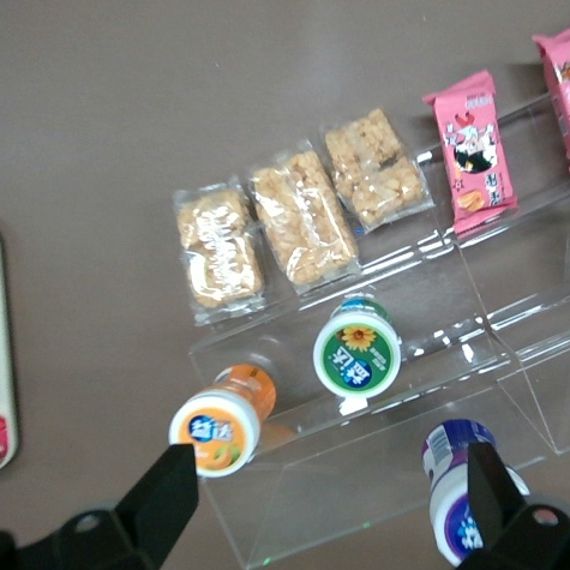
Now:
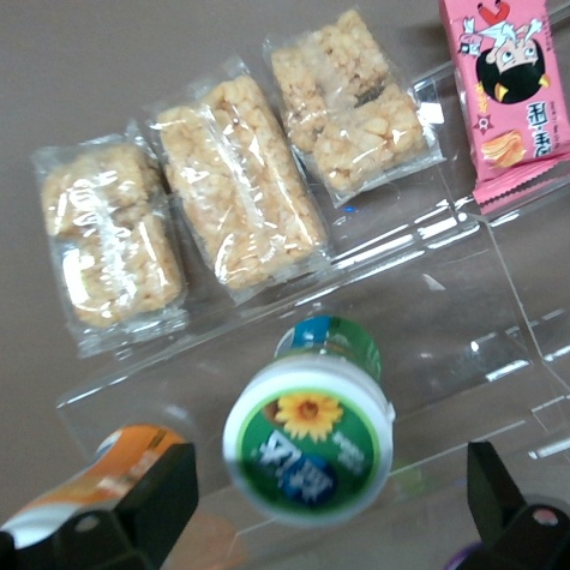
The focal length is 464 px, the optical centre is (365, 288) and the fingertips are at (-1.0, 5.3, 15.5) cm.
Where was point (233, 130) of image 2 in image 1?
[303, 184]
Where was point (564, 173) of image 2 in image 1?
[509, 215]
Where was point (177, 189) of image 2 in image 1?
[262, 219]
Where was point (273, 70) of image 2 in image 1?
[326, 145]
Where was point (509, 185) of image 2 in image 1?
[475, 222]
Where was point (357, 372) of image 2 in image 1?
[383, 319]
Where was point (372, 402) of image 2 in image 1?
[391, 333]
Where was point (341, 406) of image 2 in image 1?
[375, 333]
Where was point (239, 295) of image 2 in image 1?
[300, 289]
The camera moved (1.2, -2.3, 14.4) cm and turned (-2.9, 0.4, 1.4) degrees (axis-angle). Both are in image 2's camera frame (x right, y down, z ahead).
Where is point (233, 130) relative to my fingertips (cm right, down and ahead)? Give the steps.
In image 1: (303, 184)
Lens distortion: small
Corrected for the turn = (303, 184) rotated by (2.9, -0.4, -1.4) degrees = (296, 161)
Parallax in x = 296 − 233 = 63 px
Pixels from centre = 296 − 365 = -69 px
Depth = (focal length × move right − pixels from centre × move ahead) / parallax = (464 × 1.2 − (-69) × 14.4) / 63 = (556.8 − (-993.6)) / 63 = 1550.4 / 63 = 24.6 cm
Right of the camera = (x − centre x) × depth / focal length = (233 − 365) × 24.6 / 464 = -7.0 cm
Down from the camera = (y − centre y) × depth / focal length = (130 − 288) × 24.6 / 464 = -8.4 cm
From the fingertips = (right, down, depth) − fingertips = (-7.0, -8.4, 24.6) − (-1.0, 5.3, 15.5) = (-6.0, -13.7, 9.1) cm
Between the fingers? no
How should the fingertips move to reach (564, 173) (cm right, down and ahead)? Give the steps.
In image 1: (509, 215)
Lens distortion: small
Corrected for the turn = (509, 215) rotated by (2.9, -0.4, -1.4) degrees = (505, 187)
Parallax in x = 505 − 564 = -59 px
Pixels from centre = 505 − 365 = 140 px
Depth = (focal length × move right − pixels from centre × move ahead) / parallax = (464 × 1.2 − 140 × 14.4) / (-59) = (556.8 − 2016) / (-59) = -1459.2 / (-59) = 24.7 cm
Right of the camera = (x − centre x) × depth / focal length = (564 − 365) × 24.7 / 464 = 10.6 cm
Down from the camera = (y − centre y) × depth / focal length = (173 − 288) × 24.7 / 464 = -6.1 cm
From the fingertips = (right, down, depth) − fingertips = (10.6, -6.1, 24.7) − (-1.0, 5.3, 15.5) = (11.6, -11.4, 9.2) cm
Between the fingers? no
